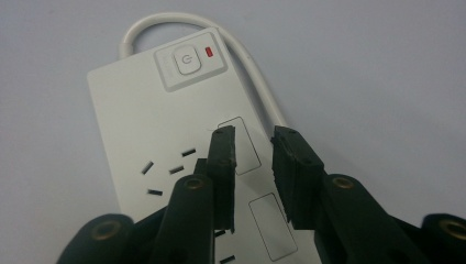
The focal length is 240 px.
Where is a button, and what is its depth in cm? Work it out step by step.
Location: (187, 58)
Edge pixels: (176, 63), (197, 56)
Size in the image = sqrt((197 - 176)^2 + (63 - 56)^2) = 22 px
True size ≈ 1.3 cm
Distance = focal length * true size / size in the image = 240 * 1.3 / 22 = 14.2 cm
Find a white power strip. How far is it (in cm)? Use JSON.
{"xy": [168, 94], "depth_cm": 13.8}
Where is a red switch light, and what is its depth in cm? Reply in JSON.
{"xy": [208, 48], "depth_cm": 14.2}
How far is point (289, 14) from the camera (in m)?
0.177
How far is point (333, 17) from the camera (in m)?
0.175
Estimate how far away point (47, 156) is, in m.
0.158
